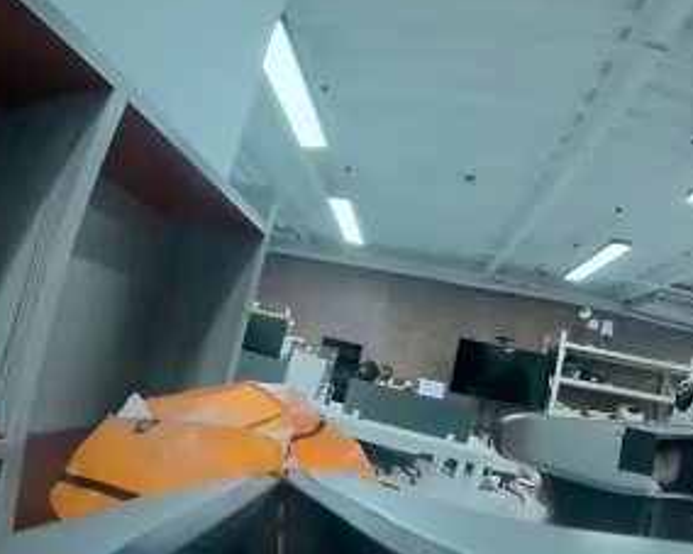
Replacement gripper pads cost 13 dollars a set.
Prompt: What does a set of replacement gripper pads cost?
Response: A set costs 13 dollars.

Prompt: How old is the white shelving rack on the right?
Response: Can't tell its age from a photo.

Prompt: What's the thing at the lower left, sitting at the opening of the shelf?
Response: an orange package with black stripes

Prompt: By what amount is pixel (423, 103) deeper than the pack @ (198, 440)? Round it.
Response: Approximately 2.4 metres.

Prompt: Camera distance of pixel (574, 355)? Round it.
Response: Approximately 4.6 metres.

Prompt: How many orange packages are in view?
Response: There's one.

